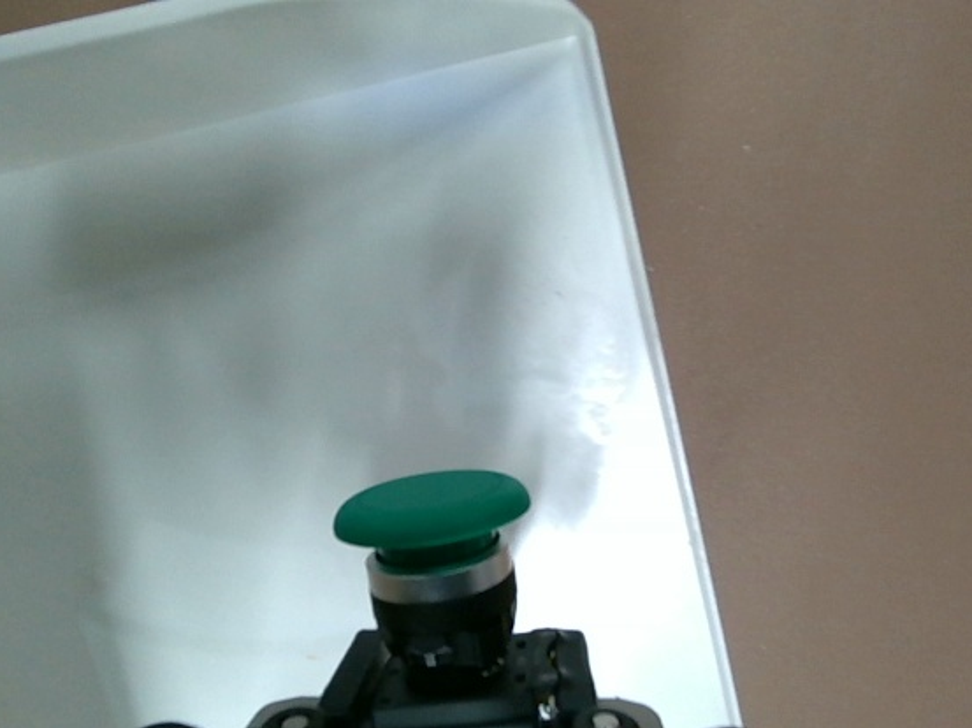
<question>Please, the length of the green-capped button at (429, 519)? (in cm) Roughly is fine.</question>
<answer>about 4 centimetres</answer>
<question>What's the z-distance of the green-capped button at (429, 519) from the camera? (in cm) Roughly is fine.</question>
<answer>about 13 centimetres</answer>
